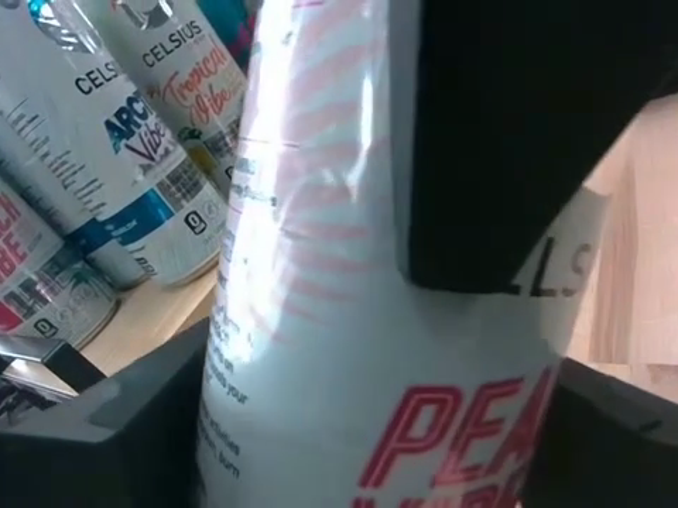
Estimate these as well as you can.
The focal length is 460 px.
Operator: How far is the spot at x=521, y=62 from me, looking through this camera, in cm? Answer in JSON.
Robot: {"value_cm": 3.9}
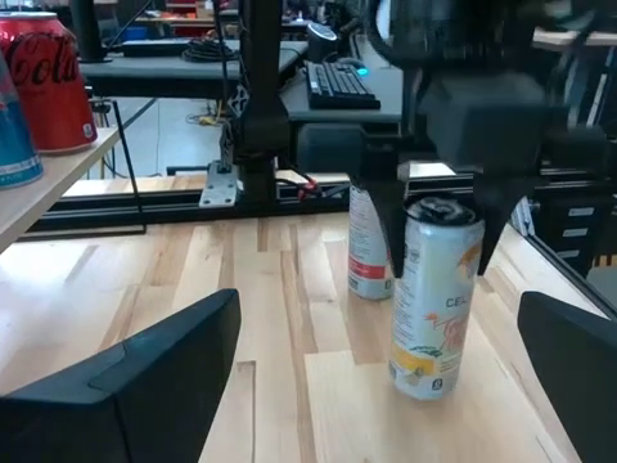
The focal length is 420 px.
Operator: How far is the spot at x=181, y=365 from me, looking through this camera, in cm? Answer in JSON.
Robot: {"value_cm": 7.7}
